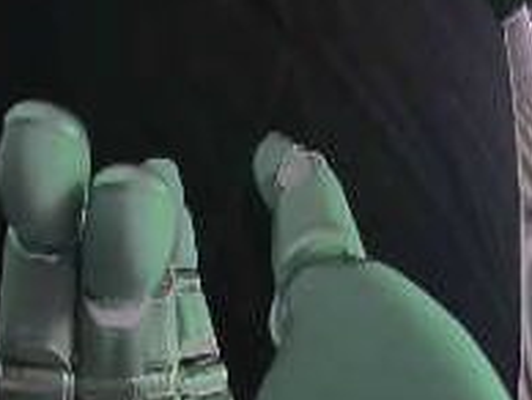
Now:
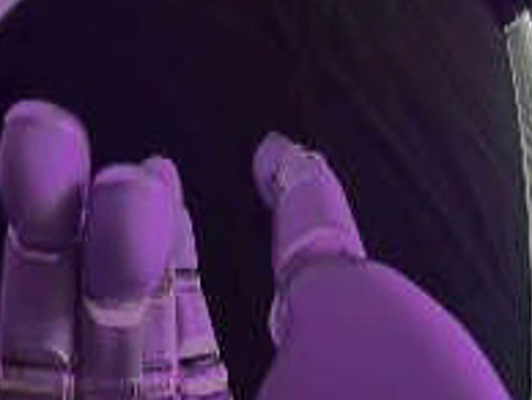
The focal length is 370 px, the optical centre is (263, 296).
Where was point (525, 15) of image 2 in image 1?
[523, 10]
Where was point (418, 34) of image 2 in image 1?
[414, 24]
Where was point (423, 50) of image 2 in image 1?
[419, 41]
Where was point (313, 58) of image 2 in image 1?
[307, 42]
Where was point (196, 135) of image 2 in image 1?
[183, 113]
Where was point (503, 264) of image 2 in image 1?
[498, 265]
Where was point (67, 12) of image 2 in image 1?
out of view
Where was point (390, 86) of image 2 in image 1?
[385, 74]
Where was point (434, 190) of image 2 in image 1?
[426, 181]
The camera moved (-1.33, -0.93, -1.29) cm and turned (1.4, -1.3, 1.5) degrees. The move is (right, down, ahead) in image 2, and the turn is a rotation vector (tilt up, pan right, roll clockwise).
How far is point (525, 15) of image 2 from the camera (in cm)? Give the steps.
In image 1: (523, 10)
Lens distortion: too large to triangulate
Depth ≈ 218.1 cm
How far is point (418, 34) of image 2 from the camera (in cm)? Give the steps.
In image 1: (414, 24)
Lens distortion: too large to triangulate
Depth ≈ 129.6 cm
